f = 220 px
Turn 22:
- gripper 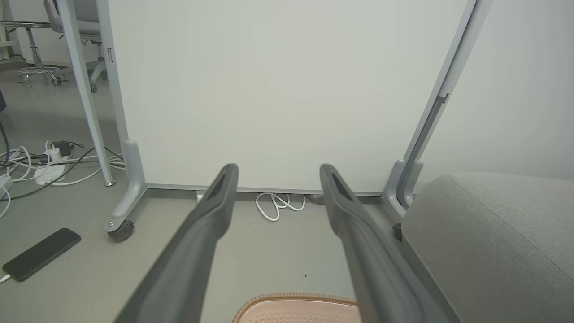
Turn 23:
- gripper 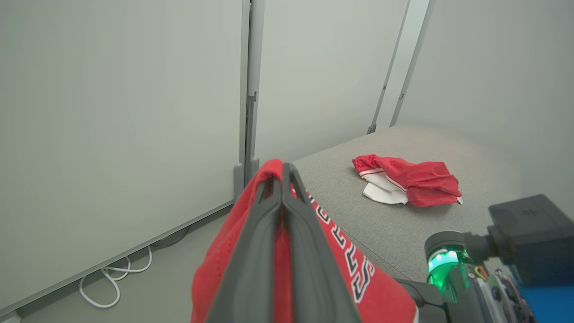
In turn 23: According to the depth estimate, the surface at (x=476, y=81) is 106 centimeters from the camera.
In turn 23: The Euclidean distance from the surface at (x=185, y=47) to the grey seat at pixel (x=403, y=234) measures 63 centimeters.
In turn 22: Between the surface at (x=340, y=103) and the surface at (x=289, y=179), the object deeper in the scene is the surface at (x=289, y=179).
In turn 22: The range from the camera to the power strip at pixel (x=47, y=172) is 79 centimeters.
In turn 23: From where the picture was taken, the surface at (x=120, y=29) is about 42 centimeters away.
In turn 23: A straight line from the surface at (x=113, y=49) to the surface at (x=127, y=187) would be 33 centimeters long.
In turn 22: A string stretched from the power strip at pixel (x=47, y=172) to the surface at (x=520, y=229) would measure 141 centimeters.
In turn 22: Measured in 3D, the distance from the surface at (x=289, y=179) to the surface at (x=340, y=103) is 32 centimeters.
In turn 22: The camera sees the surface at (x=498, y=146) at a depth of 84 centimeters.
